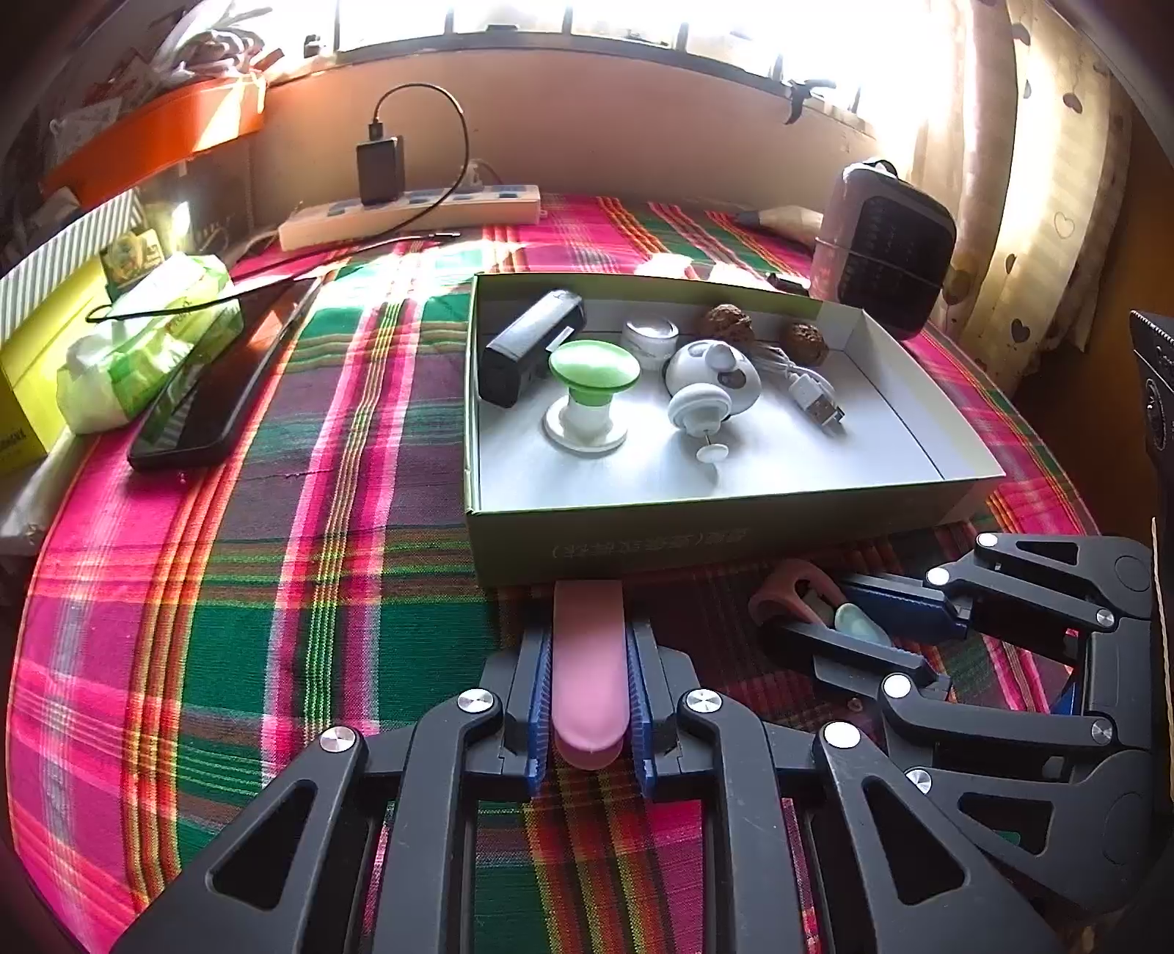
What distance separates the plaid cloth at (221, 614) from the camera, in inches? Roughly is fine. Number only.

4

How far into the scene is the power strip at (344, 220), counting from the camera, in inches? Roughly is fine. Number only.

12

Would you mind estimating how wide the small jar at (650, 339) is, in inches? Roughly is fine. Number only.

1

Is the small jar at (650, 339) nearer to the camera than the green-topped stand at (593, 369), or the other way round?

green-topped stand

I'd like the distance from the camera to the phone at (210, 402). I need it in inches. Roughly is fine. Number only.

7

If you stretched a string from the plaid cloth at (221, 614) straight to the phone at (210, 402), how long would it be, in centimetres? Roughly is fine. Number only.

12

